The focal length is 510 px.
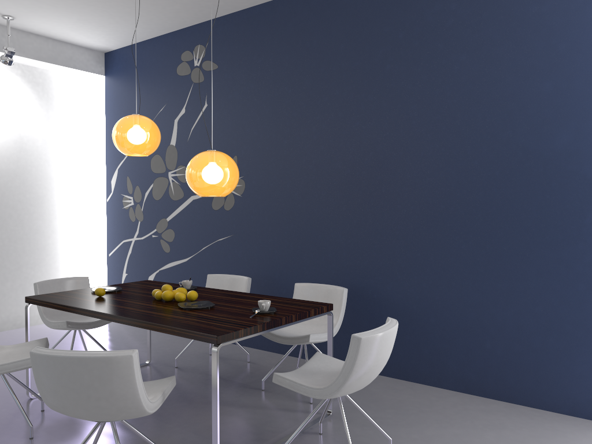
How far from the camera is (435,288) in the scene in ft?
13.5

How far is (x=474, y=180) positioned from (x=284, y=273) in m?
2.03

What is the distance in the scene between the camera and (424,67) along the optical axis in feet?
13.6

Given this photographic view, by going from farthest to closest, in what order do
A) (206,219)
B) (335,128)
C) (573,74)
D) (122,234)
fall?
(122,234)
(206,219)
(335,128)
(573,74)

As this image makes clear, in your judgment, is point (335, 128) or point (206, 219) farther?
point (206, 219)

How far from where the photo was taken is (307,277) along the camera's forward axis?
16.0ft

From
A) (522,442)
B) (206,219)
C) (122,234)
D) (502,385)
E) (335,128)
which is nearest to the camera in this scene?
(522,442)

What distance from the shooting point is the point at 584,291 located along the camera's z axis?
11.5 feet

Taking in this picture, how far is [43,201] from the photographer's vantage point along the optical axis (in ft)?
21.1

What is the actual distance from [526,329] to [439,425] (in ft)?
3.19

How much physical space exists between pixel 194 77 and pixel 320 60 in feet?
5.58

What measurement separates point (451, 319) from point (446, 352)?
0.89 feet

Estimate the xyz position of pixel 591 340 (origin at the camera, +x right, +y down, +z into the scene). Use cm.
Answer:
(200, 80, 347)

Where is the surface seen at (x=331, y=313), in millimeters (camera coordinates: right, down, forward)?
(246, 630, 3549)

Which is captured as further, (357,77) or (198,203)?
(198,203)

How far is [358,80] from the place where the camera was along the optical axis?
14.8 feet

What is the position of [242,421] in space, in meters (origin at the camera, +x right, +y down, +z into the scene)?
(-0.36, 1.35, 3.48)

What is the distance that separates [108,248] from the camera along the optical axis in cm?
680

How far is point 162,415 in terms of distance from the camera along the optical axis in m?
3.58

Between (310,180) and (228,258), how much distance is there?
1.34 meters

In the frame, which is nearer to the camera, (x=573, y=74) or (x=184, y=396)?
(x=573, y=74)

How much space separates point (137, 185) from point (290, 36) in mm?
2756

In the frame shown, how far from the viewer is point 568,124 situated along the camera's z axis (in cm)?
353
